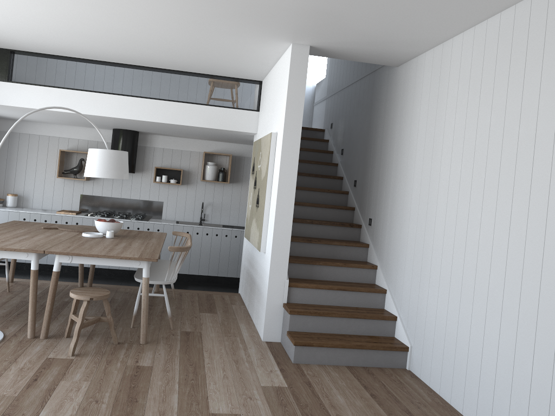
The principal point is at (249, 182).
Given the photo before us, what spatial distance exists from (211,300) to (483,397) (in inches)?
135

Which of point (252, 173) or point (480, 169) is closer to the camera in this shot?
point (480, 169)

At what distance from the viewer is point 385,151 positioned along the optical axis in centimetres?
513

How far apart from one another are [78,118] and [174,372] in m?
4.23

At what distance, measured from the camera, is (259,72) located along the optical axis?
5.84 meters

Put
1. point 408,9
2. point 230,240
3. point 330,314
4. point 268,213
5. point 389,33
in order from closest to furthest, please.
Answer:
point 408,9, point 389,33, point 330,314, point 268,213, point 230,240

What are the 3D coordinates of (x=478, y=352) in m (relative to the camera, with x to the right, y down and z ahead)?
(1.56, 1.16, 3.25)

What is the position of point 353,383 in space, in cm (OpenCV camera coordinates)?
(81, 157, 372)

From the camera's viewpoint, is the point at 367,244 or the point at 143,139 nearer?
the point at 367,244

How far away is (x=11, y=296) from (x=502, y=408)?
475 centimetres

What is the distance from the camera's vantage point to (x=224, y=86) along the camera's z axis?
6.32 meters

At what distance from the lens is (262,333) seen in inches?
181

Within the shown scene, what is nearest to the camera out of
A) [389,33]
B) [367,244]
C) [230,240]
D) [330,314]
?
[389,33]

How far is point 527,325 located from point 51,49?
550 centimetres

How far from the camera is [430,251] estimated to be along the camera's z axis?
4010 mm

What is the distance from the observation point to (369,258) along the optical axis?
17.1ft

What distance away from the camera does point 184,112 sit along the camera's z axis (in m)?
6.18

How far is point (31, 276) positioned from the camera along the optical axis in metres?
4.06

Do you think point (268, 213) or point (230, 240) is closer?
point (268, 213)

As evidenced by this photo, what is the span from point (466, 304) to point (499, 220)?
27.0 inches

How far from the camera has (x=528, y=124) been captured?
299cm

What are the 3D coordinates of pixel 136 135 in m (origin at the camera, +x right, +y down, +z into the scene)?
(-1.81, -0.76, 7.66)

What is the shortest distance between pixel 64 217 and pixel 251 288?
3.39 m
